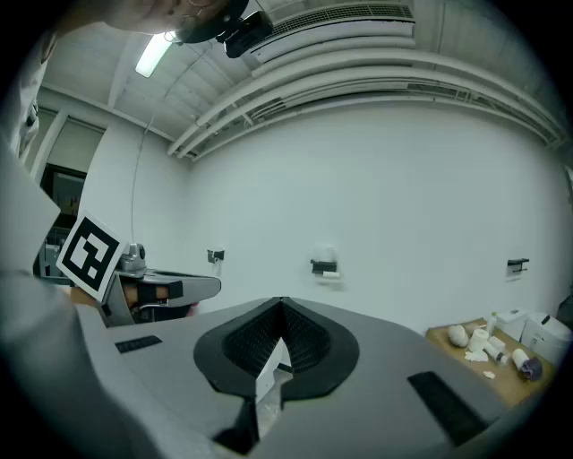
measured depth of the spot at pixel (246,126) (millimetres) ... 1339
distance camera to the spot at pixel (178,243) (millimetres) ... 1787
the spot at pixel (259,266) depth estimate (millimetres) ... 1129
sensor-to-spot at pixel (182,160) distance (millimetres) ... 1833
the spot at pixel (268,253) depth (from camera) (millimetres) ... 1109
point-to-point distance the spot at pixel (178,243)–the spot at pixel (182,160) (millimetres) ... 1394
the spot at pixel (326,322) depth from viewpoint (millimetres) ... 66
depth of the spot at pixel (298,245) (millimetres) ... 1006
